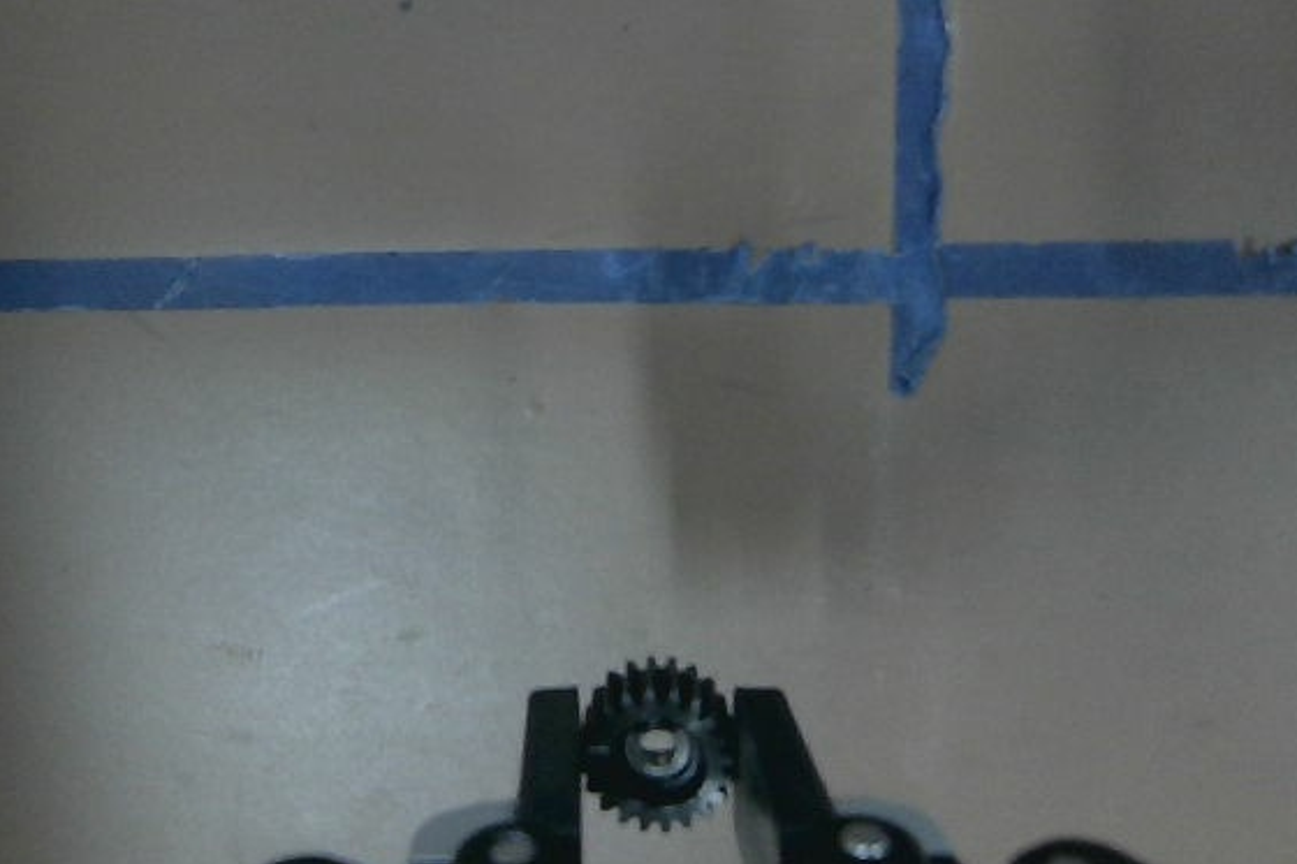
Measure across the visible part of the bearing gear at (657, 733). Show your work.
True size: about 2.2 cm
Endpoints: (657, 663), (657, 823)
Size in pixels = 823 - 663 = 160 px
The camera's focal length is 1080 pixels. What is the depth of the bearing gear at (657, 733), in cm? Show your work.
Distance = focal length * true size / size in pixels = 1080 * 2.2 / 160 = 14.8 cm
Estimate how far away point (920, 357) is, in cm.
19.7
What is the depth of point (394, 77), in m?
0.200
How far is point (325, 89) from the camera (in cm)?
20.1
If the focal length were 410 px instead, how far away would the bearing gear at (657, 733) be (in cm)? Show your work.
Distance = focal length * true size / size in pixels = 410 * 2.2 / 160 = 5.6 cm
